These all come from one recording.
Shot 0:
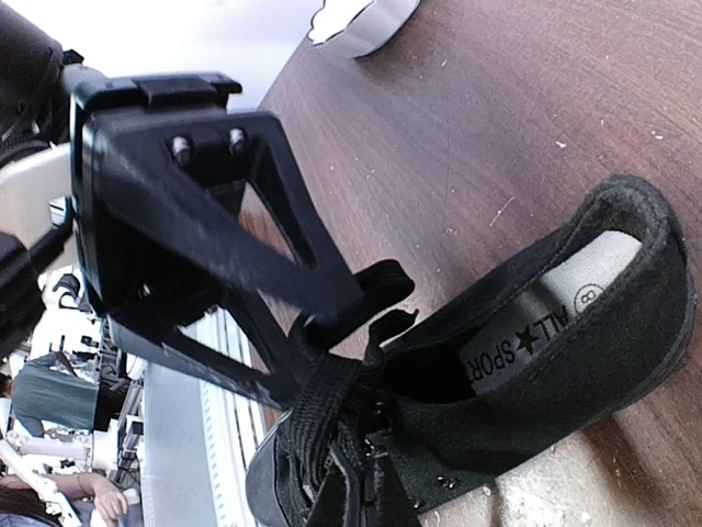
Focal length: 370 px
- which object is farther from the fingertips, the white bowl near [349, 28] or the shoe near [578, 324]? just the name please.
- the white bowl
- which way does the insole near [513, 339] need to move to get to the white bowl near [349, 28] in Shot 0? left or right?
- left
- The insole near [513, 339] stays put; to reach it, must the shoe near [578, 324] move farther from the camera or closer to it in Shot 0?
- farther
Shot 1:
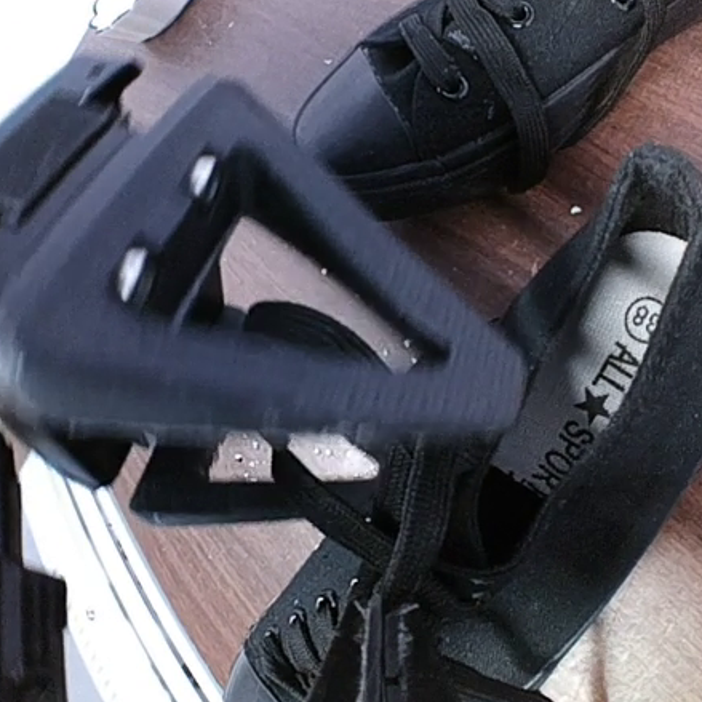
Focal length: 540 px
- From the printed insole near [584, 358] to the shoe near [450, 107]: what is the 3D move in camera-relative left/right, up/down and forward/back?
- left: 25mm, up: 76mm, forward: 41mm
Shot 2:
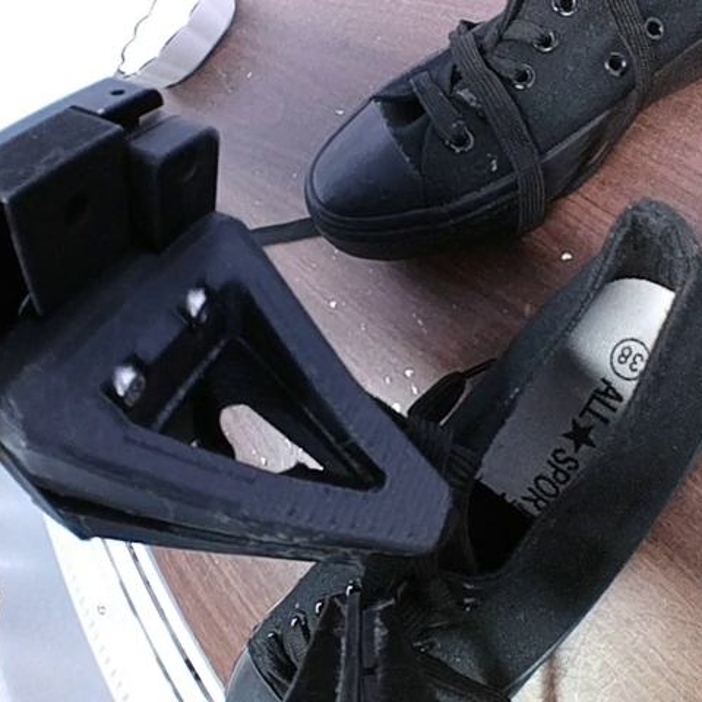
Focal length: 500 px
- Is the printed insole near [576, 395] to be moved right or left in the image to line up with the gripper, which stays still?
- left
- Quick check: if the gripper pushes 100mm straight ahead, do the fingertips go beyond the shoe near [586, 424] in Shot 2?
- yes
